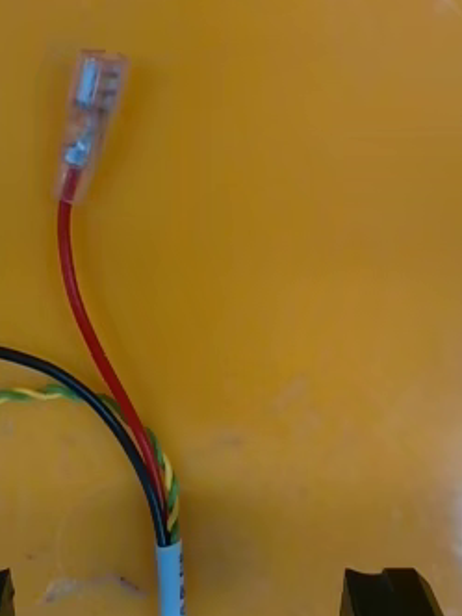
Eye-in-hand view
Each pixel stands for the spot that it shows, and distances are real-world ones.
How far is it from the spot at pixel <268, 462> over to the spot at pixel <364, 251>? Approx. 4.1 centimetres.
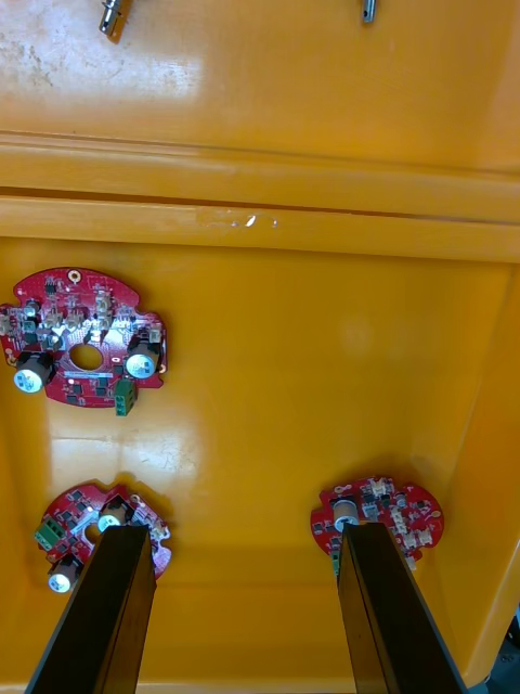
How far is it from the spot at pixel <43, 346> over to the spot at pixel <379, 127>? Approx. 21.1 centimetres.
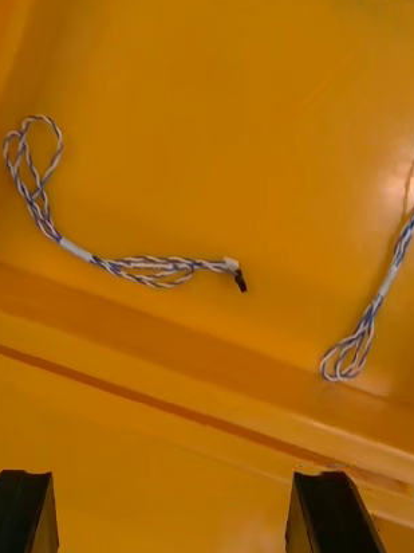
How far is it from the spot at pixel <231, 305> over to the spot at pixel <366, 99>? Approx. 13.9 centimetres.
